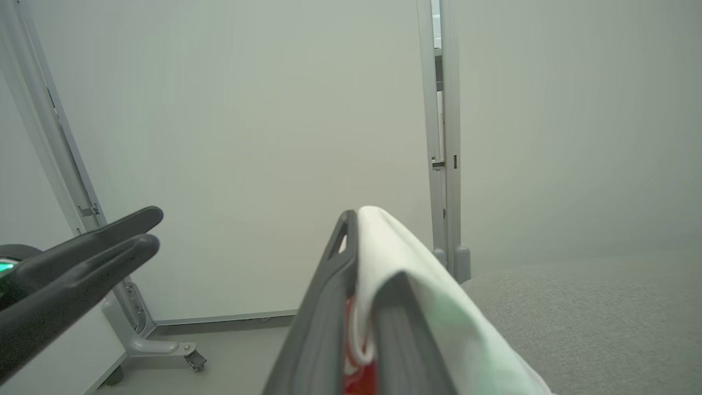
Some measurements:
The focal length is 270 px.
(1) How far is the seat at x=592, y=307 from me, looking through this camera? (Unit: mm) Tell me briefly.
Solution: The seat at x=592, y=307 is at a depth of 324 mm.
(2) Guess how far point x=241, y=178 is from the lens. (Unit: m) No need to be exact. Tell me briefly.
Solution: Point x=241, y=178 sits 0.73 m from the camera.
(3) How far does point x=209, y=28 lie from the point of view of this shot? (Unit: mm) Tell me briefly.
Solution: Point x=209, y=28 has a depth from the camera of 620 mm.
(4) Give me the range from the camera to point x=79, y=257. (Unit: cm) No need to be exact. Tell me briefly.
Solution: In this image, the depth of point x=79, y=257 is roughly 14 cm.
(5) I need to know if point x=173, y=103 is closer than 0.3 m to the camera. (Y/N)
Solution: N
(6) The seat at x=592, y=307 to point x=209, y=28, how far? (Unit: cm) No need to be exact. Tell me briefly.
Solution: Between the seat at x=592, y=307 and point x=209, y=28, the distance is 88 cm.
